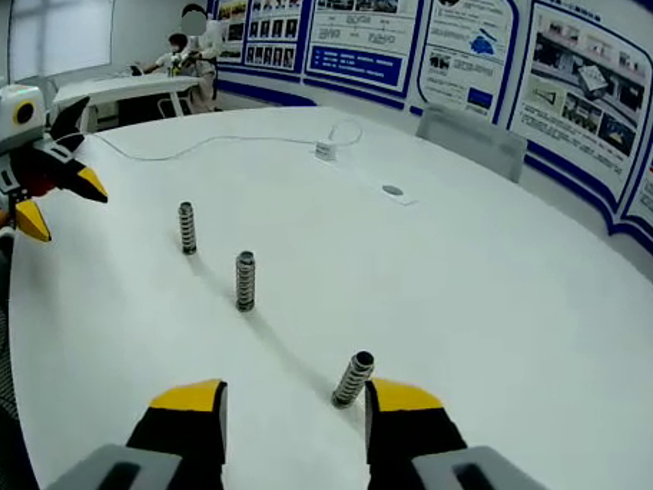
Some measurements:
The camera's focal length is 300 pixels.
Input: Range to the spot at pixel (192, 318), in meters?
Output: The depth is 0.235m.
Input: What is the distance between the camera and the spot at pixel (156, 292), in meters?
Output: That's 0.247m.
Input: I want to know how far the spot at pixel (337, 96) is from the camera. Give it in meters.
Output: That's 2.577m.
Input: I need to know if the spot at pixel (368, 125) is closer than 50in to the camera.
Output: Yes.
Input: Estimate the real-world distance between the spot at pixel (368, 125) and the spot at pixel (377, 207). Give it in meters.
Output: 0.686m or so.
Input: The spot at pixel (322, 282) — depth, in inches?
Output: Roughly 12.0in from the viewpoint.
